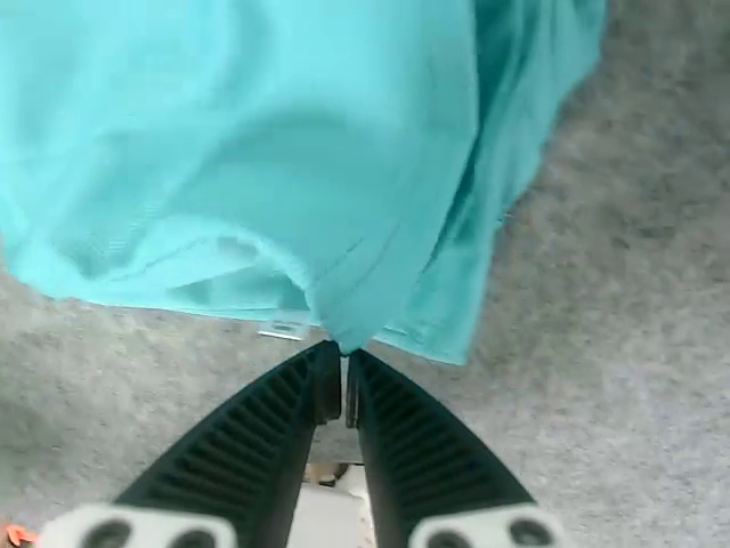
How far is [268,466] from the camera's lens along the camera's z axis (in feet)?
0.296

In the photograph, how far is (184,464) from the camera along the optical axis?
0.088 metres

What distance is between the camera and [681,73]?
0.152 m

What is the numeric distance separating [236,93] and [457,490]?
0.116 metres

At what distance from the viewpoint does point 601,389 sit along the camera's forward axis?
0.716 feet

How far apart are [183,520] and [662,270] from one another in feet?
0.581

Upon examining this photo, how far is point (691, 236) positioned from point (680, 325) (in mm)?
39

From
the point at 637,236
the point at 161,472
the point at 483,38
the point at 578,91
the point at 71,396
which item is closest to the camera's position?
the point at 161,472

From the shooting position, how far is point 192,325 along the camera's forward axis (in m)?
0.214

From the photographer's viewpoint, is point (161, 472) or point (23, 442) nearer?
point (161, 472)

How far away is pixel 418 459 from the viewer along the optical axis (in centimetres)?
9.2

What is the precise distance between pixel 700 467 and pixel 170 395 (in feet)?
0.814

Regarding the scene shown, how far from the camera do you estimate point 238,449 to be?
0.306ft

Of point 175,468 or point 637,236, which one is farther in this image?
point 637,236

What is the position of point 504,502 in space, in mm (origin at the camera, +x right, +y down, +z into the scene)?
(20, 36, 81)

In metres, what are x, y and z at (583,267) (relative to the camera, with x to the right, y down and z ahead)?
(0.075, -0.002, 0.188)

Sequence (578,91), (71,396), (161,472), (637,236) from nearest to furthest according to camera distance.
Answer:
(161,472) < (578,91) < (637,236) < (71,396)

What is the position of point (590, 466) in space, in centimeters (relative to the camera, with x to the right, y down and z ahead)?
(10.1, 9.0, 24.4)

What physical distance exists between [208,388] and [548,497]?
0.174m

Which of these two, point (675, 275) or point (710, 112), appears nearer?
point (710, 112)

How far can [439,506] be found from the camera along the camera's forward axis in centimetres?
8.1

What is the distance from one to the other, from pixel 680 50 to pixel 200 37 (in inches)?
5.34

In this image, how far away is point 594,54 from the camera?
14.6 cm
